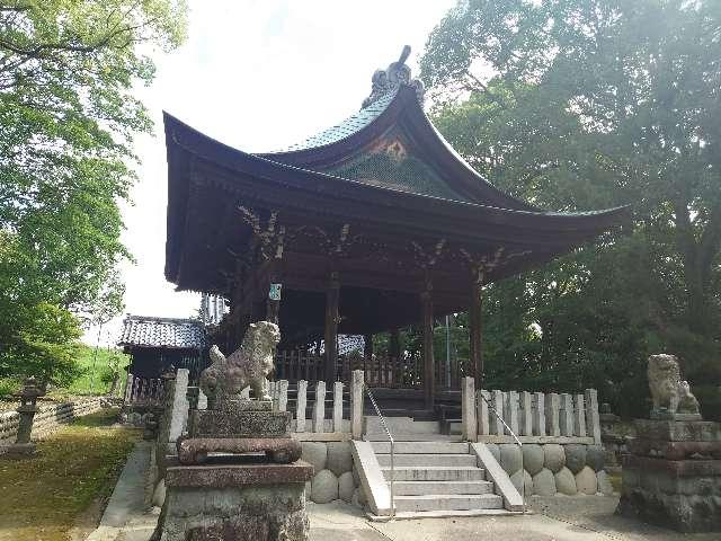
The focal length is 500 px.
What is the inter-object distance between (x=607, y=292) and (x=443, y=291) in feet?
21.5

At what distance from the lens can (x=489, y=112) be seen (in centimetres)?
2125

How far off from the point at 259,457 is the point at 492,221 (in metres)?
6.69

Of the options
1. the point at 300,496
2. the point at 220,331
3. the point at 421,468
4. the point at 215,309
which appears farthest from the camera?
the point at 215,309

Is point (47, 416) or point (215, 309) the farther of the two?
point (215, 309)

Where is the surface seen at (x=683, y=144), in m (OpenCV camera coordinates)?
(9.07, -3.53, 13.92)

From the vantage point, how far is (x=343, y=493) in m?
7.39

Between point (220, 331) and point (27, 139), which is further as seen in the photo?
point (220, 331)

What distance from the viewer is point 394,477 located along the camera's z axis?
24.0 ft

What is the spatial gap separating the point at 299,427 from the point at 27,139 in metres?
12.3

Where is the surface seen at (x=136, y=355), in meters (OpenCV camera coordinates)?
(-12.05, 4.58, 26.69)

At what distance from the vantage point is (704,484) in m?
6.79

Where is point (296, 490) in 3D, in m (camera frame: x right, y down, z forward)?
(-0.61, 2.13, 4.79)

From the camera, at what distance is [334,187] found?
8648mm

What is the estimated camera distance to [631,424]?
15.0 m

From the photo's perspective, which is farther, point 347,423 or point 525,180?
point 525,180

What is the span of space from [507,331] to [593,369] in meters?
3.34

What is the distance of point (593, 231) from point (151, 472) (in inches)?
390

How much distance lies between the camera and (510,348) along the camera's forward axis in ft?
56.5

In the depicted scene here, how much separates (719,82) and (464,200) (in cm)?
855

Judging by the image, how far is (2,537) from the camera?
5312mm

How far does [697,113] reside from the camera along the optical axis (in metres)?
13.9

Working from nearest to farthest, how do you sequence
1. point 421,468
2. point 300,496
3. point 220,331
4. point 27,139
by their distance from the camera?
point 300,496
point 421,468
point 27,139
point 220,331
